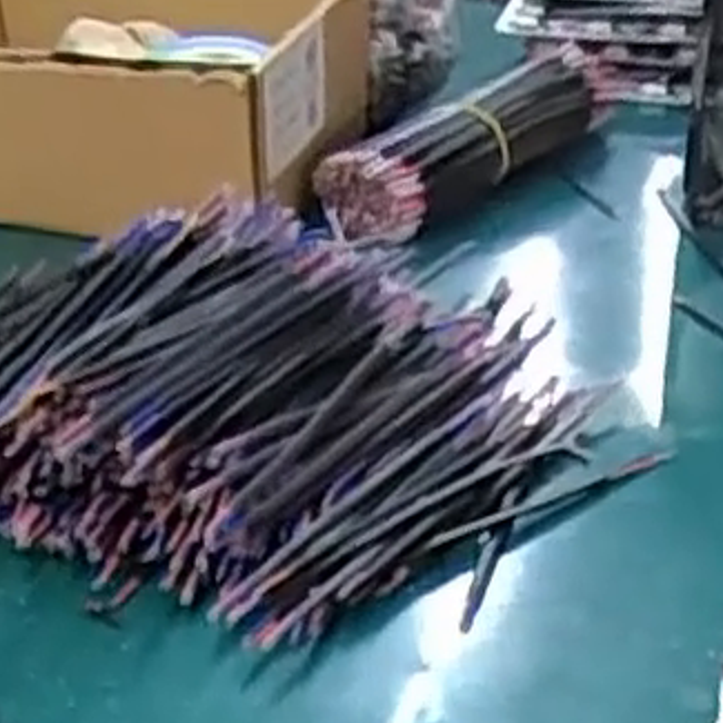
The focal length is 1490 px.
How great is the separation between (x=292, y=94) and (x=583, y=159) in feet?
0.532

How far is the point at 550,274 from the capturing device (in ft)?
2.153

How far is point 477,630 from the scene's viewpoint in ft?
1.398

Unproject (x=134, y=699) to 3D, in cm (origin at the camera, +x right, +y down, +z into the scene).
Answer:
(-6.3, 9.4, 40.5)

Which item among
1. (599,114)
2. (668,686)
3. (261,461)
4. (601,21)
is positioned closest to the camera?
(668,686)

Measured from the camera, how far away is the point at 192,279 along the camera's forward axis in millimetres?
526

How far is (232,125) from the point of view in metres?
0.651

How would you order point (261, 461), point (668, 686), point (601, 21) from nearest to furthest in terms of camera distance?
point (668, 686) → point (261, 461) → point (601, 21)

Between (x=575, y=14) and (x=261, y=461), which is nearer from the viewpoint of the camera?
(x=261, y=461)

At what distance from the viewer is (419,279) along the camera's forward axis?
2.002 ft

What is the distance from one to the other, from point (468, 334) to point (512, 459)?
0.258 ft

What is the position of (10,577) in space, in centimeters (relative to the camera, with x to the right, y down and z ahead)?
(-11.0, 6.7, 45.5)

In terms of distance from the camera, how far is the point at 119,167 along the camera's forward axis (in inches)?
26.99

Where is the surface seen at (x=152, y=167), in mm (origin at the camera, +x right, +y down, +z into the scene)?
(-95, -87, 685)

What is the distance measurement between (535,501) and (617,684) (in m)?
0.093

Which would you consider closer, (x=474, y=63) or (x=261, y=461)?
(x=261, y=461)

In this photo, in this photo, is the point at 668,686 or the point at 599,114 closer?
the point at 668,686

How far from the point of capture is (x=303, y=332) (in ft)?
1.669

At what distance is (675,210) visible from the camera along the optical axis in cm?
70.9

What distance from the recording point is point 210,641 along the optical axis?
0.422 metres

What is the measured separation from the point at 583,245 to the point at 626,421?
16.6 cm

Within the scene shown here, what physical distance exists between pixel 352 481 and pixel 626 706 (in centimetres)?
12.2

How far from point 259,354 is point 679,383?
0.170m
